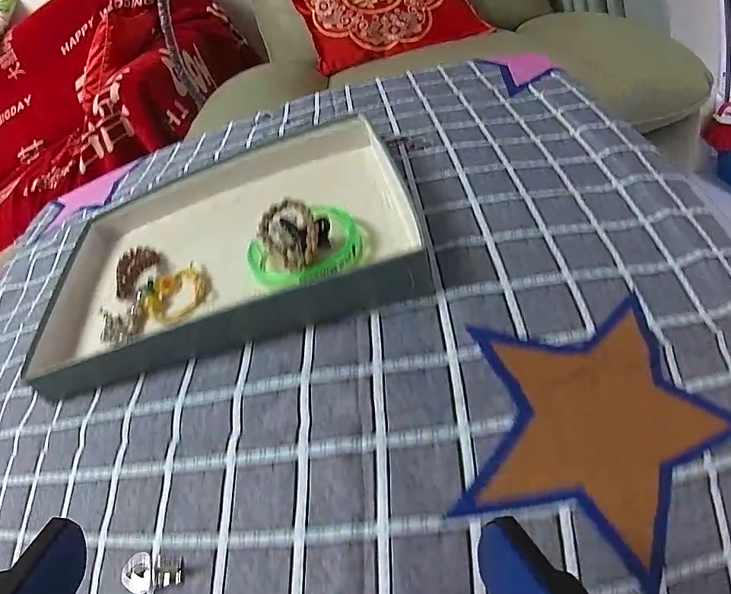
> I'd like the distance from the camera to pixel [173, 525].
194 mm
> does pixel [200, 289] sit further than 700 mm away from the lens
no
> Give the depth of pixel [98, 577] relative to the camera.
179 mm
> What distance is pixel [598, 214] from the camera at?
284 mm
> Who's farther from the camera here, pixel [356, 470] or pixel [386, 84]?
pixel [386, 84]
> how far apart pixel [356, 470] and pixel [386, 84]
454 mm
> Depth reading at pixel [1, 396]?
305 mm
